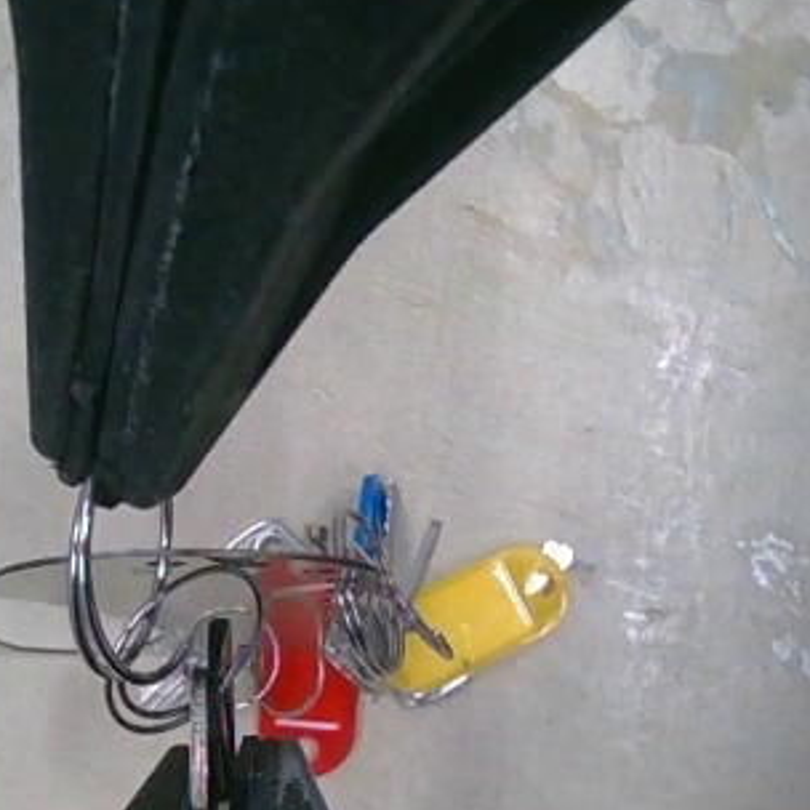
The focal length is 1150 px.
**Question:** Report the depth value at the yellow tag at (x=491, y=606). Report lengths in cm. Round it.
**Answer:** approximately 26 centimeters

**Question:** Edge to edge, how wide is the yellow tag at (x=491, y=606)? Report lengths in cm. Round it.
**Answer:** approximately 2 centimeters

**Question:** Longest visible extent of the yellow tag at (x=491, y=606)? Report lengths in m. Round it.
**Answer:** approximately 0.05 meters

